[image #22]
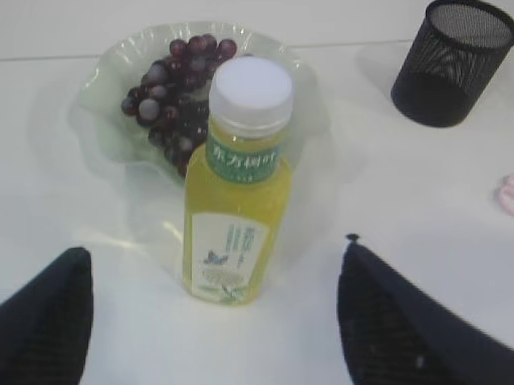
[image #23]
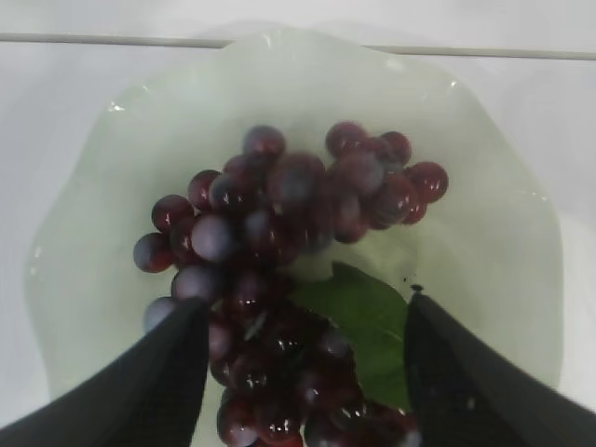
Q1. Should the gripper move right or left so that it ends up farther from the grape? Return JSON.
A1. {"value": "right"}

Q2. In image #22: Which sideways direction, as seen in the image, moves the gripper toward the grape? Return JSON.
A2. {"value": "left"}

